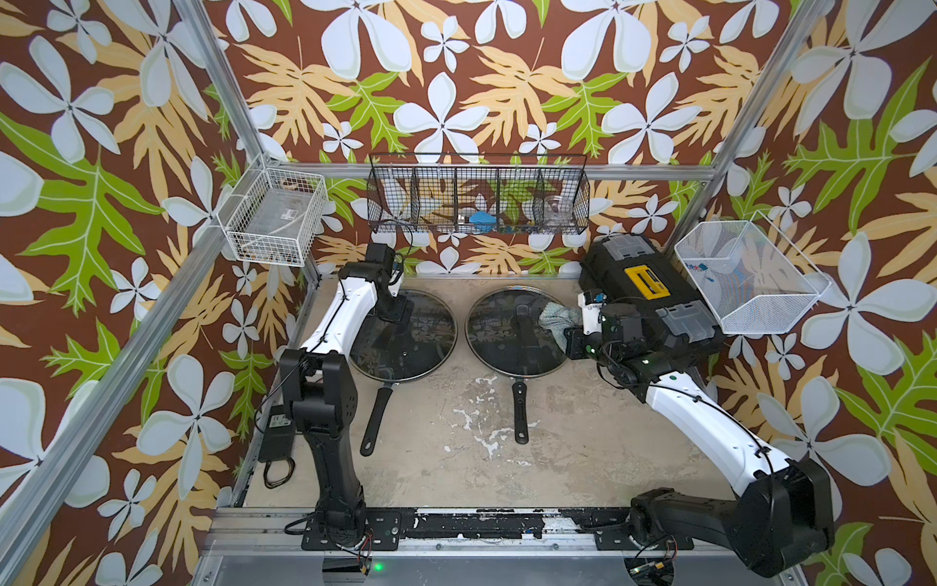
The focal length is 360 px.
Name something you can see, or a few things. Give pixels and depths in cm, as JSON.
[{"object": "black wire basket", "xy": [456, 193], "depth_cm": 99.7}, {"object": "blue object in basket", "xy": [484, 220], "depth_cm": 96.2}, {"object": "black base rail", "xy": [364, 531], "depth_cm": 69.6}]
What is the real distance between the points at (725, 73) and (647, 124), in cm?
17.0
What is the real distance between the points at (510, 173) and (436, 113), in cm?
23.3
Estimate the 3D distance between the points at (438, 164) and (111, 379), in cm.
78.1
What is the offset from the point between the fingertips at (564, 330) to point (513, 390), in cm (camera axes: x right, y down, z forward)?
-11.6, 15.1, 4.0
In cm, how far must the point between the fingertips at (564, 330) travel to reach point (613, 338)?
20.4
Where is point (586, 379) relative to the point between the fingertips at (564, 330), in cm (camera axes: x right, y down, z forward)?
9.9, 14.3, 14.2
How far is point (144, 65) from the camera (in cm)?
60.5
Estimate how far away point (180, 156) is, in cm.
68.2
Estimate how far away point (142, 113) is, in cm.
59.8
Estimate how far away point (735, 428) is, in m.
0.48
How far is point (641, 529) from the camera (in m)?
0.67
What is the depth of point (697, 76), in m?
0.80
